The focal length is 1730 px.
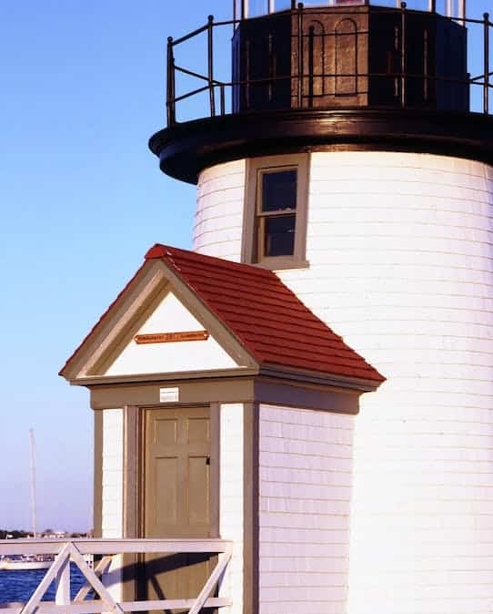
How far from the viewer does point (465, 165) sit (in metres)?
18.0

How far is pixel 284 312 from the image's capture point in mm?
17143

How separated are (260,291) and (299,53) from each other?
8.37 feet

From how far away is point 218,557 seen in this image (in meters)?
15.8

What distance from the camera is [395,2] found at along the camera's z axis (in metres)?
18.4

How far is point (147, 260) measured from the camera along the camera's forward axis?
16.5 metres

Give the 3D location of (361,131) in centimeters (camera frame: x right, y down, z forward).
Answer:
(116, -177, 1737)

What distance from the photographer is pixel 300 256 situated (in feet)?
58.3

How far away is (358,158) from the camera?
17.6 metres

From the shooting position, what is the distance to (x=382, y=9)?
17719mm

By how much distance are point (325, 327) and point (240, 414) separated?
1.93 metres

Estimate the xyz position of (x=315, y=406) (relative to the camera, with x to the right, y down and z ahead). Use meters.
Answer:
(0.66, 0.96, 16.71)

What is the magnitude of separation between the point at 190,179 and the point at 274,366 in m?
4.30

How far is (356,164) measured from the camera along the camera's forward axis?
17.6 m

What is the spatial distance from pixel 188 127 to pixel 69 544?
5.49m

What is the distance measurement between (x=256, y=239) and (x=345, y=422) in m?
2.25

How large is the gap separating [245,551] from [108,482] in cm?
194

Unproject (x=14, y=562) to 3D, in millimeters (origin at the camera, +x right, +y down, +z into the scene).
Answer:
(-2073, 2273, 15494)
